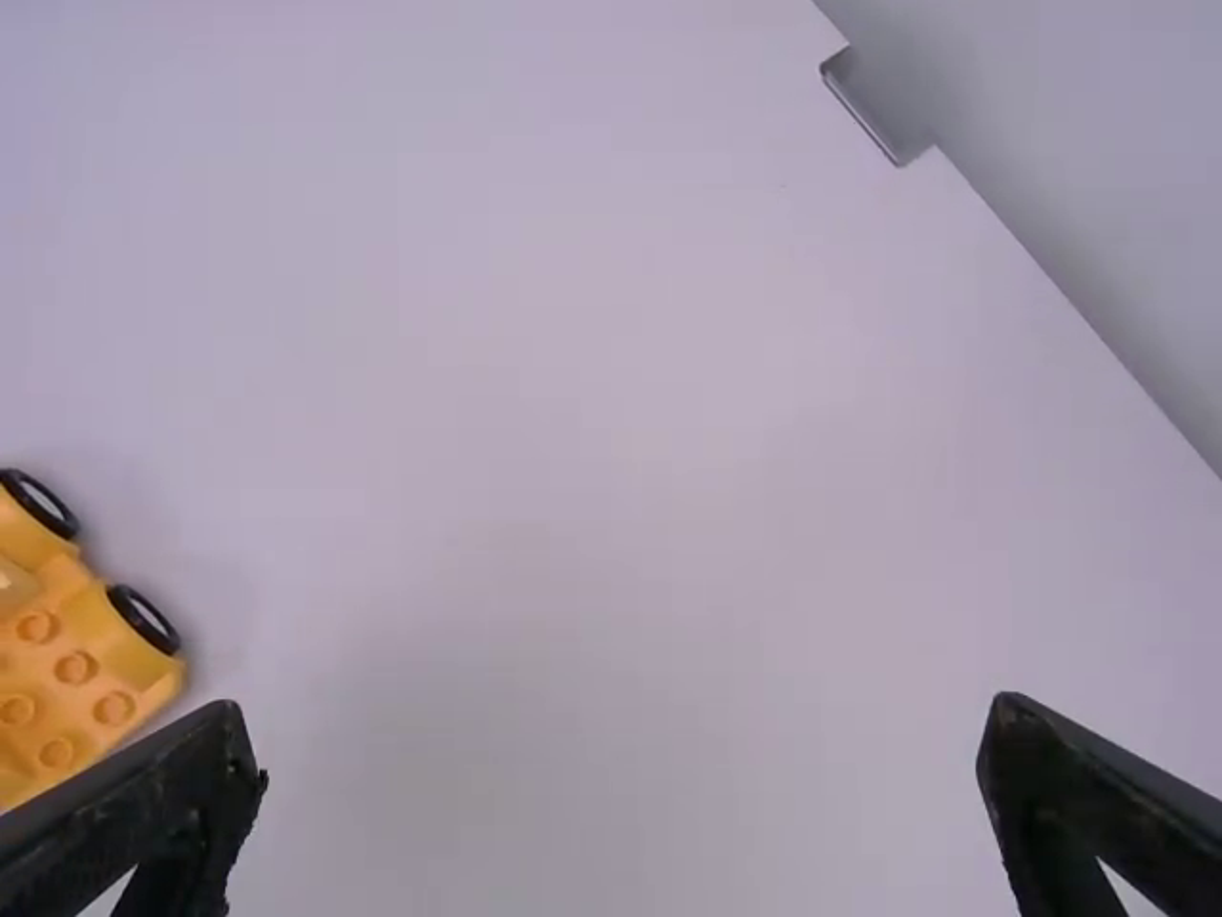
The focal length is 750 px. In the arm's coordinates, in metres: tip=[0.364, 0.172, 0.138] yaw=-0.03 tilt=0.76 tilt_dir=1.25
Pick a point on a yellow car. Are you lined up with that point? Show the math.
Yellow car: pixel (90, 663)
Where the gripper would land, going straight down: (487, 699)
Offset right in the image ≈ -0.114 m
Offset up in the image ≈ 0.011 m
Image right, in the arm's axes = (cos(yaw), sin(yaw)) = (cos(-0.03), sin(-0.03)) = (1.000, -0.030)
Image up, in the arm's axes = (-sin(yaw), cos(yaw)) = (0.030, 1.000)
Move = offset right × image right + offset up × image up = -0.114 × (1.000, -0.030) + 0.011 × (0.030, 1.000) = (-0.114, 0.014) m
Target = tip + move = (0.364, 0.172) + (-0.114, 0.014) = (0.250, 0.186) m
Length of the move = √((-0.114)² + 0.014²) = 0.115 m
Lined up (within 0.02 m)? 0.115 ≥ 0.02, so no
